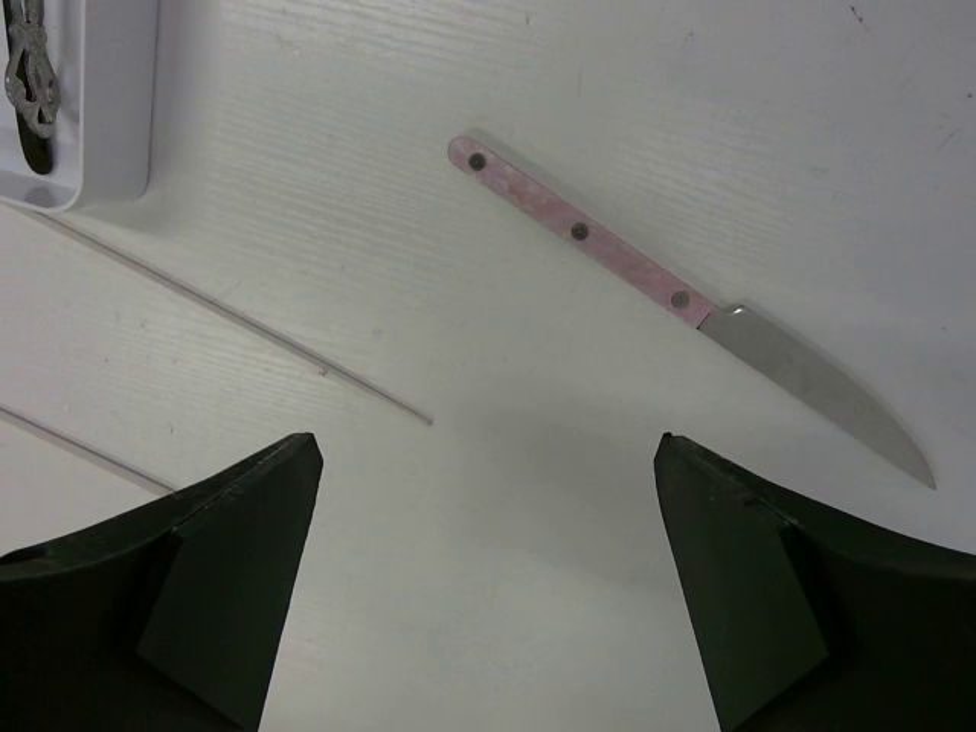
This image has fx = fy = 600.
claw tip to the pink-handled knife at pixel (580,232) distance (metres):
0.112
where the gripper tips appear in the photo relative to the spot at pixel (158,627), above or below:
above
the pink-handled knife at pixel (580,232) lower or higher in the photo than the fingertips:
higher
